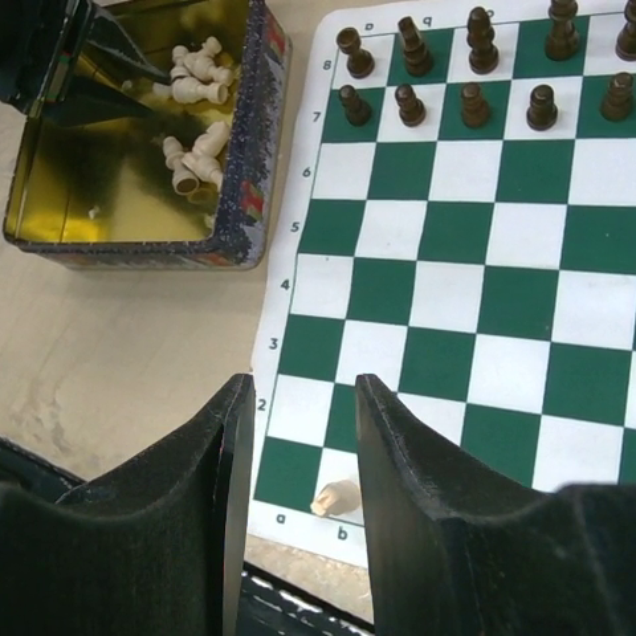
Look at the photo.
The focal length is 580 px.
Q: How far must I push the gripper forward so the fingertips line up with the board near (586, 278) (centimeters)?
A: 11.7
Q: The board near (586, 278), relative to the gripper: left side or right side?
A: right
